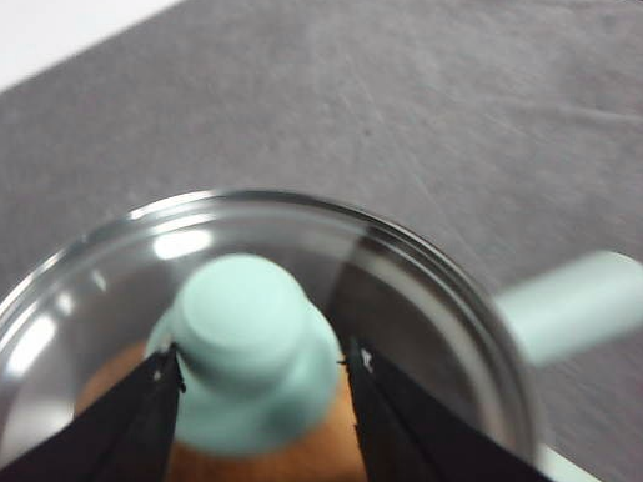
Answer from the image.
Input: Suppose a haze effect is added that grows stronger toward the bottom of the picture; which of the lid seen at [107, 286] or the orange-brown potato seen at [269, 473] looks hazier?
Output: the orange-brown potato
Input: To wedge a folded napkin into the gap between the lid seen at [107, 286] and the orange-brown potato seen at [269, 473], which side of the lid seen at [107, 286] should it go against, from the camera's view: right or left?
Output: right
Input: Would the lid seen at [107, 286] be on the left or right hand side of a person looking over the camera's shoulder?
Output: left
